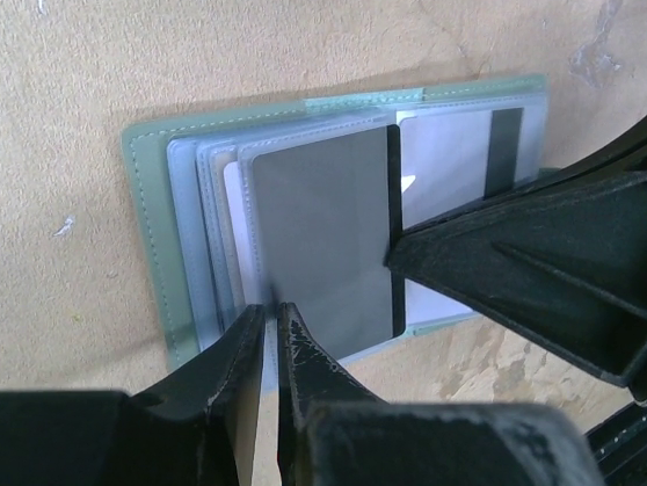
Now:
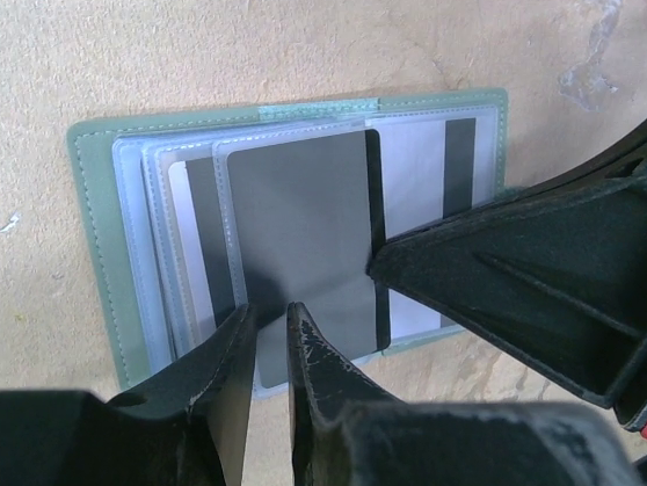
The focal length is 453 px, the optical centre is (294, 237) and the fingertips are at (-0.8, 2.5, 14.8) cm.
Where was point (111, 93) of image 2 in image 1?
[160, 90]
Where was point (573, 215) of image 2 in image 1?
[591, 206]
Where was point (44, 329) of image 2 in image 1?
[100, 328]
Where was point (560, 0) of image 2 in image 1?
out of view
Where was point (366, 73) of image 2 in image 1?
[398, 60]
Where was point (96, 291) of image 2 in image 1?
[150, 288]
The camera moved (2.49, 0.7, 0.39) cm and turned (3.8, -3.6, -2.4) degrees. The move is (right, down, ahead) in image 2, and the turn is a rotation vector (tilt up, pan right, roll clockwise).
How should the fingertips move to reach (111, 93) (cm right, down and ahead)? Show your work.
Match in image 1: (160, 90)
Lens distortion: small
Without the rotation = (160, 90) rotated by (-3.8, 3.6, 2.4) degrees = (198, 120)
Shift in x = 198 − 111 = 87 px
Pixels from centre = 198 − 294 = -96 px
Depth = (focal length × move right − pixels from centre × move ahead) ÷ shift = (453 × 2.49 − (-96) × 0.39) ÷ 87 = (1127.97 − (-37.44)) ÷ 87 = 1165.41 ÷ 87 = 13.4 cm
Right of the camera = (x − centre x) × depth ÷ focal length = (111 − 294) × 13.4 ÷ 453 = -5.4 cm
Down from the camera = (y − centre y) × depth ÷ focal length = (93 − 237) × 13.4 ÷ 453 = -4.3 cm
From the fingertips = (right, down, depth) − fingertips = (-5.4, -4.3, 13.4) − (-0.8, 2.5, 14.8) = (-4.6, -6.8, -1.4) cm
Between the fingers? no
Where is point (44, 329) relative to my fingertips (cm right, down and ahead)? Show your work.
Match in image 1: (100, 328)
Lens distortion: small
Without the rotation = (100, 328) rotated by (-3.8, 3.6, 2.4) degrees = (126, 349)
Shift in x = 126 − 44 = 82 px
Pixels from centre = 126 − 294 = -168 px
Depth = (focal length × move right − pixels from centre × move ahead) ÷ shift = (453 × 2.49 − (-168) × 0.39) ÷ 82 = (1127.97 − (-65.52)) ÷ 82 = 1193.49 ÷ 82 = 14.6 cm
Right of the camera = (x − centre x) × depth ÷ focal length = (44 − 294) × 14.6 ÷ 453 = -8.1 cm
Down from the camera = (y − centre y) × depth ÷ focal length = (329 − 237) × 14.6 ÷ 453 = 3.0 cm
From the fingertips = (right, down, depth) − fingertips = (-8.1, 3.0, 14.6) − (-0.8, 2.5, 14.8) = (-7.3, 0.5, -0.2) cm
Between the fingers? no
